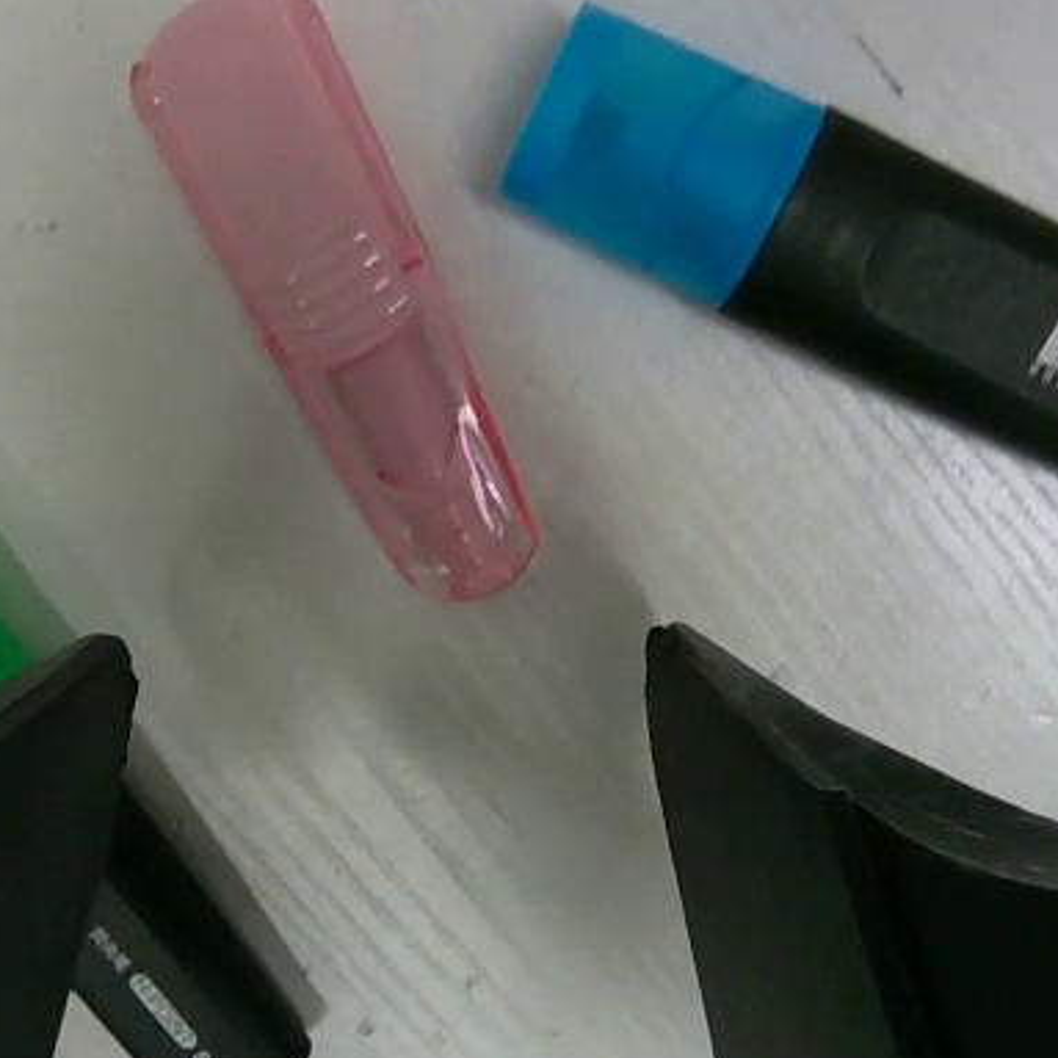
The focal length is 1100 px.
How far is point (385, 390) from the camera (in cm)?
14.8
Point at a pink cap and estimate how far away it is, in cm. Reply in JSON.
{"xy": [244, 95], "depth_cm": 14.5}
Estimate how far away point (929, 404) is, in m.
0.134
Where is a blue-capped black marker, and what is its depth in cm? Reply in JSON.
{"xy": [761, 200], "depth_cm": 12.8}
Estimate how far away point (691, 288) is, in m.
0.134
